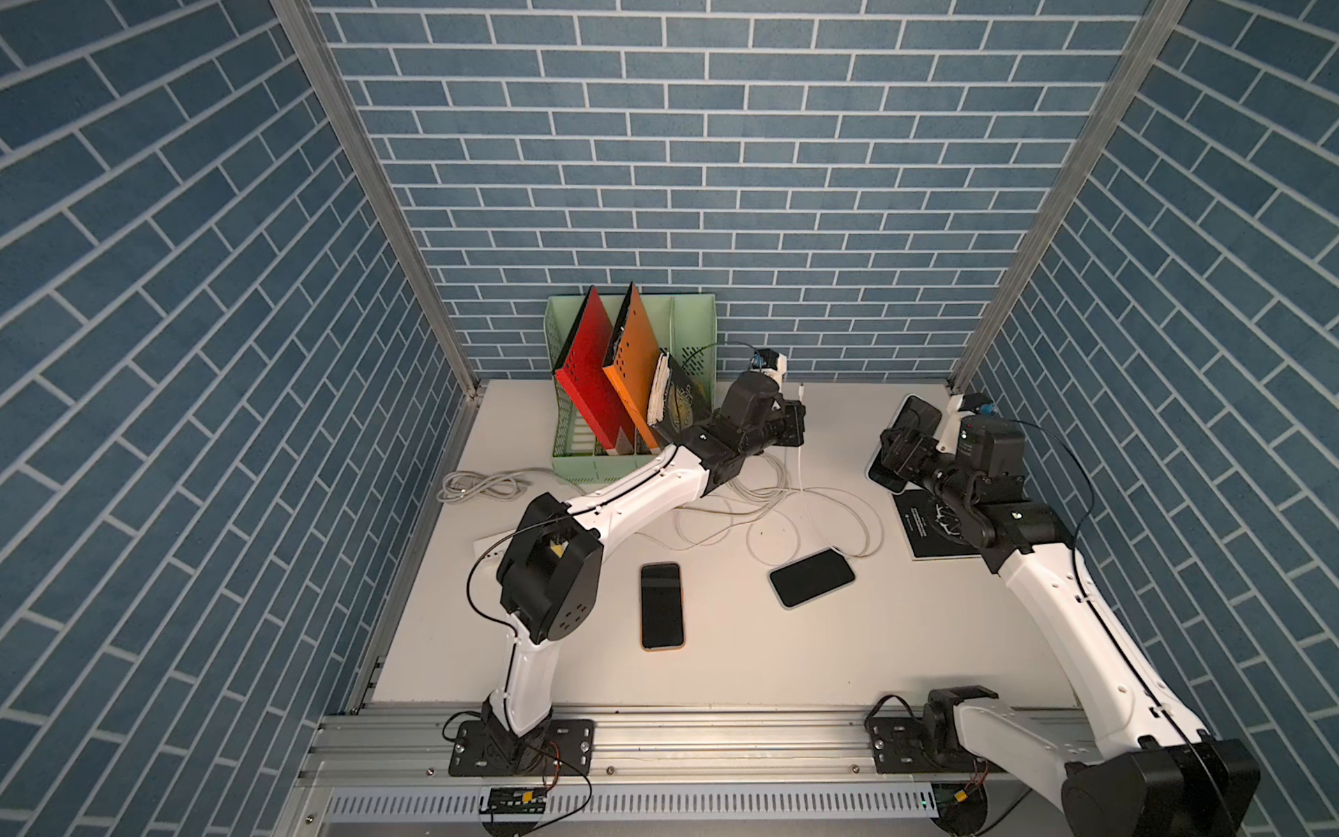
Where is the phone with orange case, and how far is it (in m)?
(660, 583), 0.903 m
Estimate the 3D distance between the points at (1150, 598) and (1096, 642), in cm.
44.8
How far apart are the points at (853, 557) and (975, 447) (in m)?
0.410
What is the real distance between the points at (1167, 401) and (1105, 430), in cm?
11.8
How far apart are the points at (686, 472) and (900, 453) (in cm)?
31.4
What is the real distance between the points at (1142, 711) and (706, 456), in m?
0.455
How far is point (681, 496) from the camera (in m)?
0.613
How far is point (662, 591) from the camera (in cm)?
89.4
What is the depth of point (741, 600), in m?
0.894
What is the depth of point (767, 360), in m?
0.755
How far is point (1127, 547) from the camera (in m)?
0.791
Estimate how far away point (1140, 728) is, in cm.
39.8
